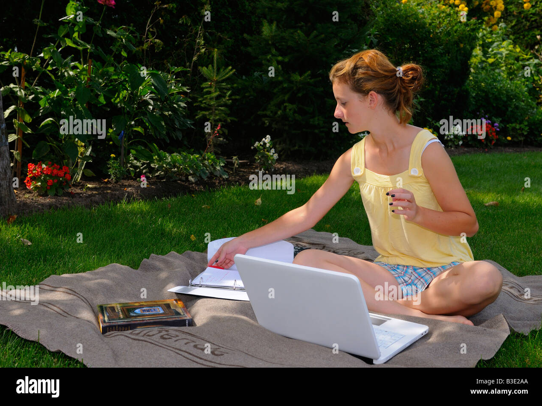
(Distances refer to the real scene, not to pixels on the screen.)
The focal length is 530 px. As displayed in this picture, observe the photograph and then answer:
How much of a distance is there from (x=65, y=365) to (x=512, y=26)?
1265cm

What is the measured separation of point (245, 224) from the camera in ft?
14.4

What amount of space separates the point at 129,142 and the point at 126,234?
1705 millimetres

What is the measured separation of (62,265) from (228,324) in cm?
138

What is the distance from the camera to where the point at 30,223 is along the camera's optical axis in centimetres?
399

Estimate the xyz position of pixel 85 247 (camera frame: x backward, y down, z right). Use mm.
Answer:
(-3583, 297, -1245)

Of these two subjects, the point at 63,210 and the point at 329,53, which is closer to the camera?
the point at 63,210

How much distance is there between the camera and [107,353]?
206 centimetres

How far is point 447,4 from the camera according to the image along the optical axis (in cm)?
1072

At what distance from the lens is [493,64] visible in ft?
34.7

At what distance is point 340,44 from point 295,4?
780 millimetres

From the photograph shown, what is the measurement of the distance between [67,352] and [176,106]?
4.04 m

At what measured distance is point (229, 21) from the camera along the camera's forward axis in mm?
7435

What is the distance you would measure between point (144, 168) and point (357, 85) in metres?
3.38

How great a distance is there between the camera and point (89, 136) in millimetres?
4820

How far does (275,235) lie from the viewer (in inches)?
116

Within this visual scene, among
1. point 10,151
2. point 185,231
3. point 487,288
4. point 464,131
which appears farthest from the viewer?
point 464,131

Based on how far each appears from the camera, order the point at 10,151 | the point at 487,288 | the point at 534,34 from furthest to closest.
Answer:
1. the point at 534,34
2. the point at 10,151
3. the point at 487,288

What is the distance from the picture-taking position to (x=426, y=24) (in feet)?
29.8

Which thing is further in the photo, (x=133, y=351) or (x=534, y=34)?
(x=534, y=34)

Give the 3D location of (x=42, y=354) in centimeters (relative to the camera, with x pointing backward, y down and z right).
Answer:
(-216, 61, -92)

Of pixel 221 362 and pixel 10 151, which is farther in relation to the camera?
pixel 10 151
